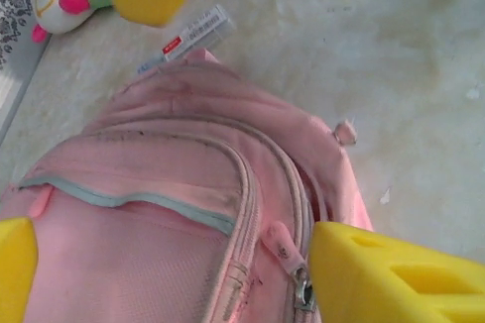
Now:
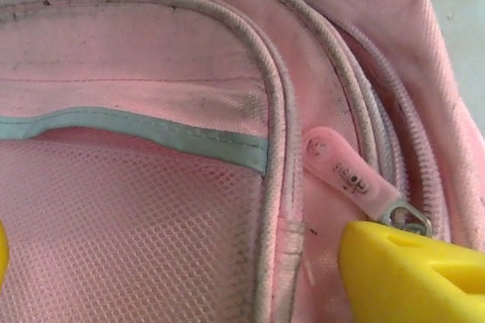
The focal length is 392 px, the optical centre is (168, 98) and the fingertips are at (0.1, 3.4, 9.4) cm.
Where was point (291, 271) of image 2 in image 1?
[231, 287]
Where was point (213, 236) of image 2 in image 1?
[198, 267]
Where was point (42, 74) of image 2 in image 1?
[130, 173]
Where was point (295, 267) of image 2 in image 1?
[234, 286]
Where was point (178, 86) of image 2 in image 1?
[198, 188]
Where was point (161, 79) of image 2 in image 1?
[190, 183]
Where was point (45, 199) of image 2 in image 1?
[116, 244]
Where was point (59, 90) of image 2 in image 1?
[137, 183]
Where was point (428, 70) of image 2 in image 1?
[338, 199]
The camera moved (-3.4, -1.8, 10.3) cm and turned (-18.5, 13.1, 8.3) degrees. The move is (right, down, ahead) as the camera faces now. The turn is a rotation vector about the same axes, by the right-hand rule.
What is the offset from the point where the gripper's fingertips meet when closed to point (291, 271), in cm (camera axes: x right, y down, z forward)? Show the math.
Same point in image 1: (231, 287)
Lens distortion: small
Corrected for the turn = (231, 287) rotated by (18.5, -13.1, -8.3) degrees = (154, 143)
Parallax in x = 154 − 291 = -137 px
Pixels from centre = 154 − 168 = -14 px
Depth = (focal length × move right − pixels from centre × move ahead) ÷ parallax = (392 × (-3.4) − (-14) × 10.3) ÷ (-137) = (-1332.8 − (-144.2)) ÷ (-137) = -1188.6 ÷ (-137) = 8.7 cm
Right of the camera = (x − centre x) × depth ÷ focal length = (291 − 168) × 8.7 ÷ 392 = 2.7 cm
Down from the camera = (y − centre y) × depth ÷ focal length = (271 − 98) × 8.7 ÷ 392 = 3.8 cm
From the fingertips = (right, down, depth) − fingertips = (2.7, 3.8, 8.7) − (0.1, 3.4, 9.4) = (2.6, 0.4, -0.7) cm
Would closing now pinch that exact spot? maybe
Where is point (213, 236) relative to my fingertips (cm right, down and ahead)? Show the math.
Same point in image 1: (198, 267)
Lens distortion: small
Corrected for the turn = (198, 267) rotated by (18.5, -13.1, -8.3) degrees = (122, 132)
Parallax in y = 132 − 236 = -104 px
Pixels from centre = 132 − 98 = 34 px
Depth = (focal length × move down − pixels from centre × move ahead) ÷ parallax = (392 × (-1.8) − 34 × 10.3) ÷ (-104) = (-705.6 − 350.2) ÷ (-104) = -1055.8 ÷ (-104) = 10.2 cm
Right of the camera = (x − centre x) × depth ÷ focal length = (213 − 168) × 10.2 ÷ 392 = 1.2 cm
Down from the camera = (y − centre y) × depth ÷ focal length = (236 − 98) × 10.2 ÷ 392 = 3.6 cm
From the fingertips = (right, down, depth) − fingertips = (1.2, 3.6, 10.2) − (0.1, 3.4, 9.4) = (1.1, 0.2, 0.8) cm
Would closing now pinch that exact spot? maybe
